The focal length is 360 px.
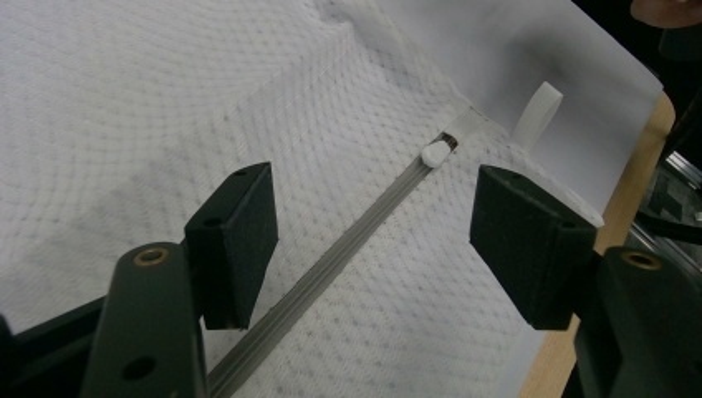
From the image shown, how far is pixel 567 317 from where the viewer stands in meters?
0.084

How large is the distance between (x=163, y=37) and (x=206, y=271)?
139 mm

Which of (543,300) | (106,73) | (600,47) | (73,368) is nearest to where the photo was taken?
(73,368)

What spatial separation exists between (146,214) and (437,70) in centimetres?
16.7

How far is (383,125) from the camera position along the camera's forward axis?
18.4cm

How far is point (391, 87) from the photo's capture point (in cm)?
19.8

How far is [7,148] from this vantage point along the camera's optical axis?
0.421ft

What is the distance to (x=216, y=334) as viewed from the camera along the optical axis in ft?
0.413

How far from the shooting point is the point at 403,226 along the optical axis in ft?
0.536

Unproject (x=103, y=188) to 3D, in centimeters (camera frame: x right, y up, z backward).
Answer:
(-9.2, 0.4, -13.2)

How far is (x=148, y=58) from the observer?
159mm

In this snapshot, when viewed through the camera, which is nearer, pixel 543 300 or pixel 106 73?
pixel 543 300

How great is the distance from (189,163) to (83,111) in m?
0.045

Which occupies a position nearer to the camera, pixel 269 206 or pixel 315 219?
pixel 269 206

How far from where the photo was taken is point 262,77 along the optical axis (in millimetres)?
173

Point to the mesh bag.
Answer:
(166, 106)

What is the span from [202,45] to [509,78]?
18.6 cm

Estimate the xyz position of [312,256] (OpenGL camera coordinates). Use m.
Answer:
(-0.016, -0.023, -0.147)

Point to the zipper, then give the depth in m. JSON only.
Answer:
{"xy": [331, 262], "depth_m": 0.148}
